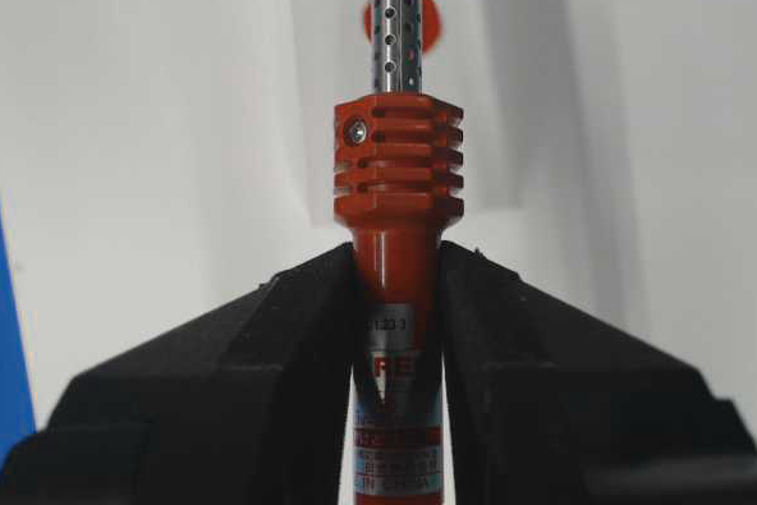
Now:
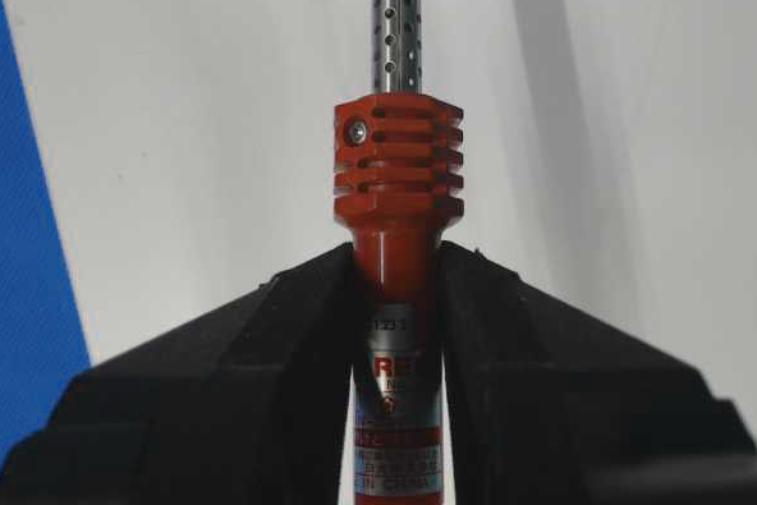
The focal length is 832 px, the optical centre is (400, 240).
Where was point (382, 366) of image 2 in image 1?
moved
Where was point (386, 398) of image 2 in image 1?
moved
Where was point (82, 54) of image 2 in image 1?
[78, 299]
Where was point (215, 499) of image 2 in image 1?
on the gripper
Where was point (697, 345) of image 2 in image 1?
out of view
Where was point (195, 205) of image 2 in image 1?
hidden
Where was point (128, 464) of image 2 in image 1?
on the gripper
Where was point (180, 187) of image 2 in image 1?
hidden
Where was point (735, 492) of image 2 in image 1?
on the gripper
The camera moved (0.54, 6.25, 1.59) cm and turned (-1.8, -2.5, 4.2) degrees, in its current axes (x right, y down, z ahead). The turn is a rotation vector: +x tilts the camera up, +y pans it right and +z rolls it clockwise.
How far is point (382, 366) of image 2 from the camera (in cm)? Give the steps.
Same point in image 1: it moved, so can't triangulate
Estimated depth ≈ 14.5 cm
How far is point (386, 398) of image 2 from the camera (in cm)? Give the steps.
Same point in image 1: it moved, so can't triangulate
Estimated depth ≈ 14.4 cm
